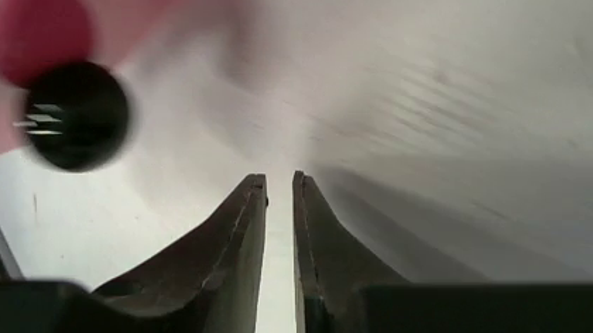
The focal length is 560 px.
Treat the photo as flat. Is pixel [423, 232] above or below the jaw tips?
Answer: Below.
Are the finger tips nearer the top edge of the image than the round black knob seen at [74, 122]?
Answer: No.
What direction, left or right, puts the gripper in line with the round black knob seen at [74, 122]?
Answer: Left.
